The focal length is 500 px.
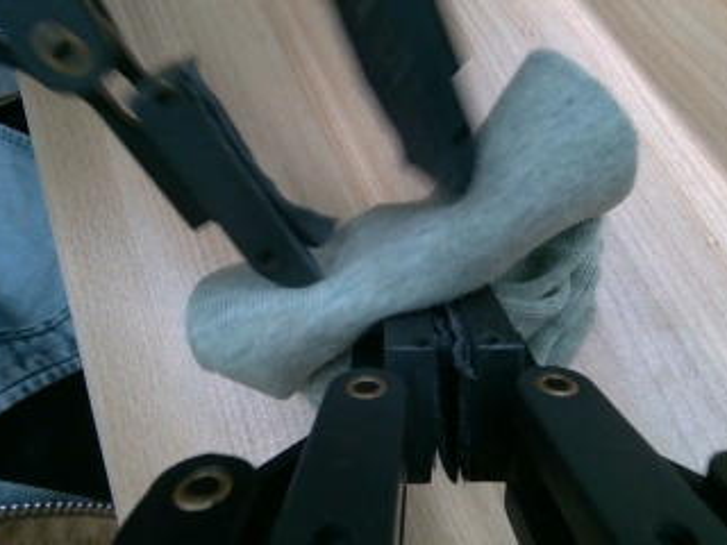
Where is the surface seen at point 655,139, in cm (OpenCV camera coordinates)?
(8.1, -3.7, 13.2)

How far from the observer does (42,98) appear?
16.5 centimetres

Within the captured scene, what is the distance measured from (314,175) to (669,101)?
4.07 inches

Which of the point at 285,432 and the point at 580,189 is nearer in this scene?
the point at 580,189

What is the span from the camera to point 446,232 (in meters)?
0.073

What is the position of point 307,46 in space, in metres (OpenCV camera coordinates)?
(-0.018, -0.072, 0.159)

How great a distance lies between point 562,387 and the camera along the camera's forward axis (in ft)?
0.193

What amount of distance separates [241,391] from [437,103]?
8.4 cm

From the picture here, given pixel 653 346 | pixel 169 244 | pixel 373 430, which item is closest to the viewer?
pixel 373 430

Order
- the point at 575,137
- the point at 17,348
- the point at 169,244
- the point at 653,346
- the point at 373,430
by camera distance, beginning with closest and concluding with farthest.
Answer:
1. the point at 373,430
2. the point at 575,137
3. the point at 653,346
4. the point at 169,244
5. the point at 17,348

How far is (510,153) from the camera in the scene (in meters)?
0.078

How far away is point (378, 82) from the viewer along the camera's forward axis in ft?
0.277

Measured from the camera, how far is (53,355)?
203mm

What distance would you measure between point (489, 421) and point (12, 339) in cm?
20.3

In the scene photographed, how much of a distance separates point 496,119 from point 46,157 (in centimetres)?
14.4

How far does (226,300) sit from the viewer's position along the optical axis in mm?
79

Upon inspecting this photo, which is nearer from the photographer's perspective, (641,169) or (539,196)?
(539,196)

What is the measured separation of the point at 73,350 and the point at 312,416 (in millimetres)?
139

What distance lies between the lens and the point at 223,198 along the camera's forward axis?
7.6cm

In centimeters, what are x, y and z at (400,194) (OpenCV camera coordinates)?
(1.1, -2.2, 13.7)

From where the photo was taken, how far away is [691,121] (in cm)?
13.3

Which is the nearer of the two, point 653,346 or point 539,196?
point 539,196
